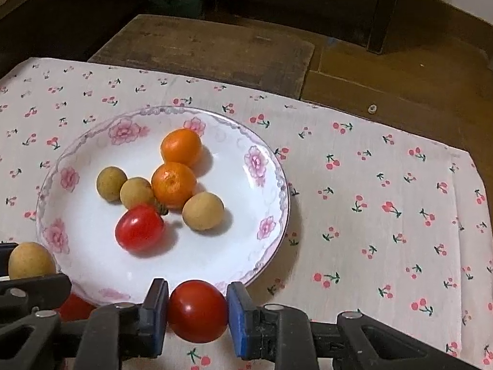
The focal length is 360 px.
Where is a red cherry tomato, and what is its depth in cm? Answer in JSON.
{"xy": [141, 228], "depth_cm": 24.3}
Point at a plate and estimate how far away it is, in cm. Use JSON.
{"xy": [237, 167], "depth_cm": 29.1}
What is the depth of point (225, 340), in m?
0.23
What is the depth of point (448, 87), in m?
0.80
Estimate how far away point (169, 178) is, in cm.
26.2
